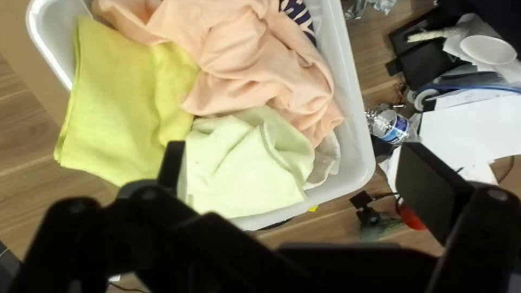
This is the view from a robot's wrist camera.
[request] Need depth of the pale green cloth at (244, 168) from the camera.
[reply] 42 cm.
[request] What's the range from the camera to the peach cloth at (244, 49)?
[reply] 41 cm.
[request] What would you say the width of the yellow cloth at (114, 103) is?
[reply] 13 cm.
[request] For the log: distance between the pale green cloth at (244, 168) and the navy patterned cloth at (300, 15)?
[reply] 17 cm.
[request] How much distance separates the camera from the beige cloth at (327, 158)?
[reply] 52 cm.
